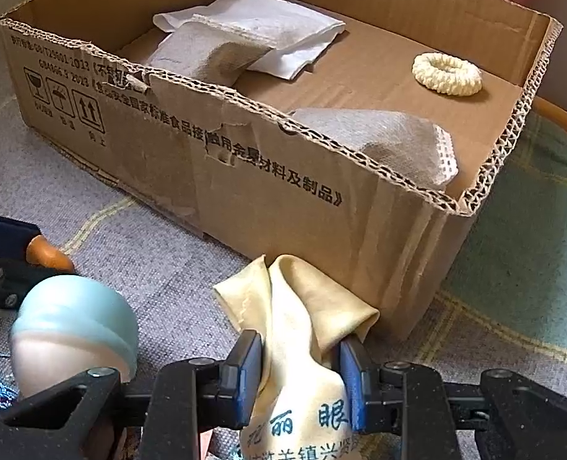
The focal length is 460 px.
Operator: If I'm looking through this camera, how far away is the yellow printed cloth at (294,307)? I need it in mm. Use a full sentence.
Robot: The picture puts the yellow printed cloth at (294,307) at a depth of 133mm.
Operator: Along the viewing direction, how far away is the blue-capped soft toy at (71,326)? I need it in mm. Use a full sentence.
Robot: From the viewpoint of this photo, the blue-capped soft toy at (71,326) is 128mm away.
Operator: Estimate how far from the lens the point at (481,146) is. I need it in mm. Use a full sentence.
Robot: In camera coordinates, the point at (481,146) has a depth of 239mm.
